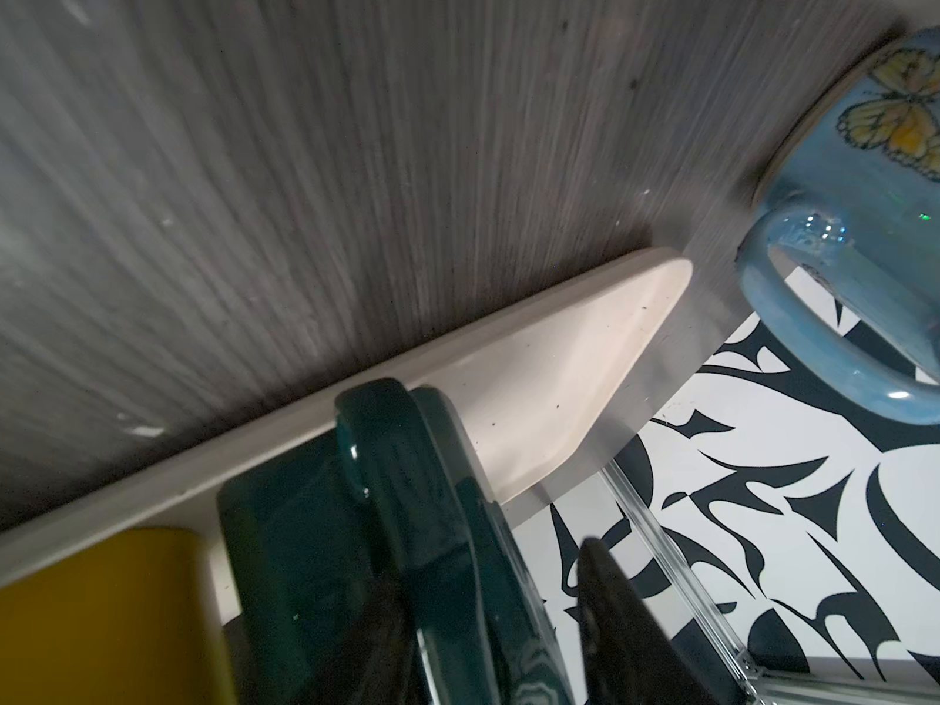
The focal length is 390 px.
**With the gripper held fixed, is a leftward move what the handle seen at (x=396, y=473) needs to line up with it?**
nope

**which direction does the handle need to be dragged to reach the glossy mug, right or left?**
right

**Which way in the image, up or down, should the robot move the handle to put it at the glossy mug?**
up

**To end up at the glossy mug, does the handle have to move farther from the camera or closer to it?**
farther

